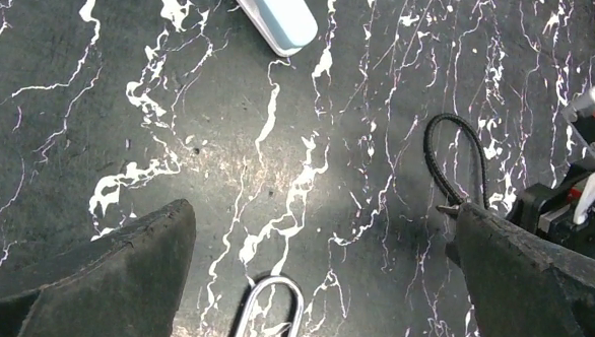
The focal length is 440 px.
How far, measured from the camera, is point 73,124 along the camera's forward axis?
302mm

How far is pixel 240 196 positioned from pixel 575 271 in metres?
0.270

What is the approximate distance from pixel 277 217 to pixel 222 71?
0.392 feet

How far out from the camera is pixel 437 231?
1.291ft

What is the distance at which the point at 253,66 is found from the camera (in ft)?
1.137

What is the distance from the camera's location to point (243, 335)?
1.079ft

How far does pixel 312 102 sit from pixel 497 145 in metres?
0.201

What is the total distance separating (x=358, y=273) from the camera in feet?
1.194

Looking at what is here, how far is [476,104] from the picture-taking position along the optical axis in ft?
1.382

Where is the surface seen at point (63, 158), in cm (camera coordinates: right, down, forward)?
(-15.2, -0.6, 29.8)

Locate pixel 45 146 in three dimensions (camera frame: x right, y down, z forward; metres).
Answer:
(-0.163, -0.014, 0.295)

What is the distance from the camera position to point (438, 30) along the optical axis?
41.2cm

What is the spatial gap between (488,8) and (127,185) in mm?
383

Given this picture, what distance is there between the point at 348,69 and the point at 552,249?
297 mm

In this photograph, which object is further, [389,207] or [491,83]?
[491,83]

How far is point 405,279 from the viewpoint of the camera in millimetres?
378

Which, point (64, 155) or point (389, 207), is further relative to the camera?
point (389, 207)

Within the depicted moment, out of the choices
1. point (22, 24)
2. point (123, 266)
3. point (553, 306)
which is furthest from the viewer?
point (22, 24)

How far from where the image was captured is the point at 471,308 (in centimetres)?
40.0

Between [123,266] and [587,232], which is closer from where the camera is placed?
[123,266]

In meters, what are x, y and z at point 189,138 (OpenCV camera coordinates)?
(-0.078, -0.022, 0.326)

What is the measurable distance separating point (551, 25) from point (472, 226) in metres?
0.450

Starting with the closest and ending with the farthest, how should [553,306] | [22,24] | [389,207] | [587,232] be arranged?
[553,306], [587,232], [22,24], [389,207]
